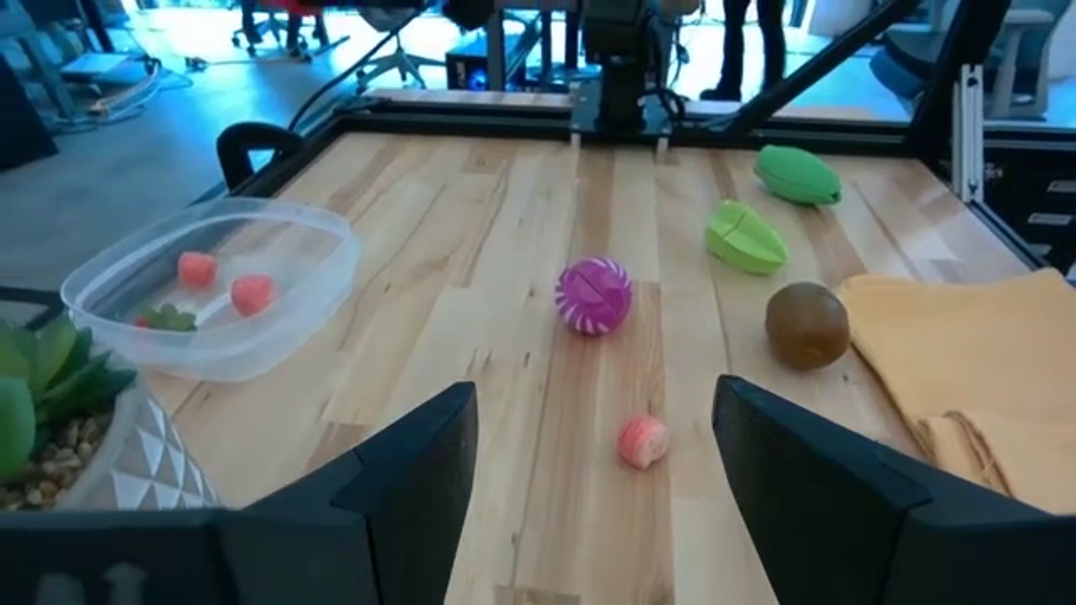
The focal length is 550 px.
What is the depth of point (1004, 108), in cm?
290.7
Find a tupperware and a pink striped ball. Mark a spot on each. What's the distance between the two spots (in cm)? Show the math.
Tupperware: at (281, 241), depth ≈ 48.1 cm
Pink striped ball: at (592, 299), depth ≈ 37.7 cm
Offset across the image ≈ 27.1 cm
Depth offset = 48.1 - 37.7 = 10.4 cm
Straight-line distance = sqrt(offset across the image^2 + depth offset^2) = sqrt(27.1^2 + 10.4^2) = 29.0 cm
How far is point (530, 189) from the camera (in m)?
0.586
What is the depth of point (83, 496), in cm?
15.4
